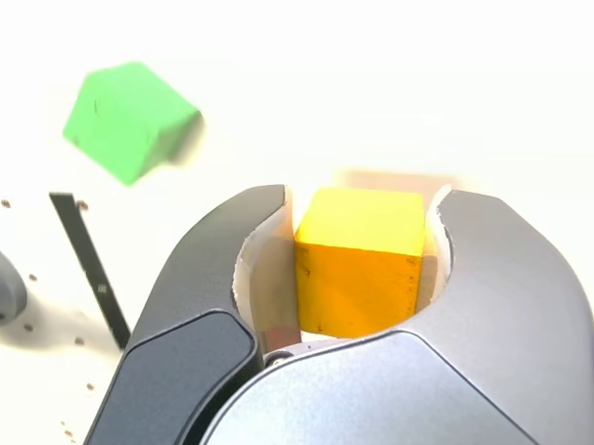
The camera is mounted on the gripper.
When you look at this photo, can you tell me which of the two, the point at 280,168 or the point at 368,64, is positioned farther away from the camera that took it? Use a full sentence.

Ranking the point at 280,168 and the point at 368,64 by depth, the farther comes out as the point at 280,168.

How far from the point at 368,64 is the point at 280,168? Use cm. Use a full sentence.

A string stretched from the point at 280,168 to the point at 368,64 would measure 6.8 centimeters.

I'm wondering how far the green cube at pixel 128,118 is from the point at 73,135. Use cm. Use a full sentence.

The point at 73,135 and the green cube at pixel 128,118 sit about 3.2 centimeters from each other.

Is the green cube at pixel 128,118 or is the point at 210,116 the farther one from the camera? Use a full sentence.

Comparing the green cube at pixel 128,118 with the point at 210,116, the object at greater depth is the point at 210,116.

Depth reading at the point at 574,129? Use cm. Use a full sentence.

The z-distance from the camera to the point at 574,129 is 16.7 centimeters.

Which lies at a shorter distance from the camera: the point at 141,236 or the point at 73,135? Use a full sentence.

Measured from the camera, the closer of the point at 141,236 and the point at 73,135 is the point at 73,135.

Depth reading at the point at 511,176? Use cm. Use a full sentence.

From the lens, the point at 511,176 is about 18.3 centimeters away.

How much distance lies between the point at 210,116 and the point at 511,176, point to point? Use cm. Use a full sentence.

Between the point at 210,116 and the point at 511,176, the distance is 15.2 centimeters.

